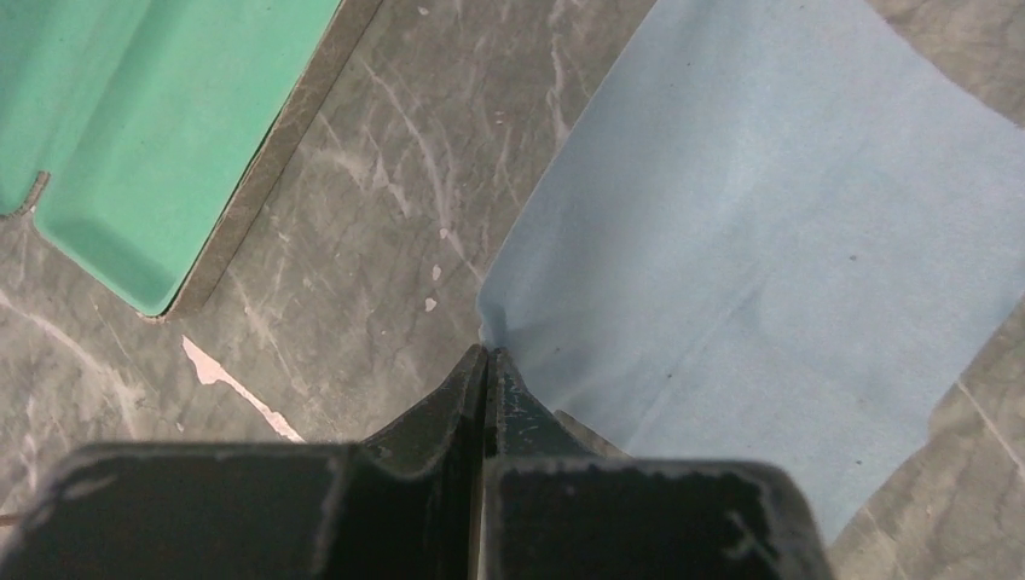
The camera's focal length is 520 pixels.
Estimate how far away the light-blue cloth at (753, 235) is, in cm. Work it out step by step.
True size ≈ 13.1 cm
Endpoints: (579, 121), (960, 371)
Size in the image = √((960 - 579)² + (371 - 121)²) = 456 px
Depth = focal length · true size / size in the image = 520 · 13.1 / 456 = 14.9 cm
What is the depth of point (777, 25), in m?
0.151
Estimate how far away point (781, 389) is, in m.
0.154
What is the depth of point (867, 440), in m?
0.150
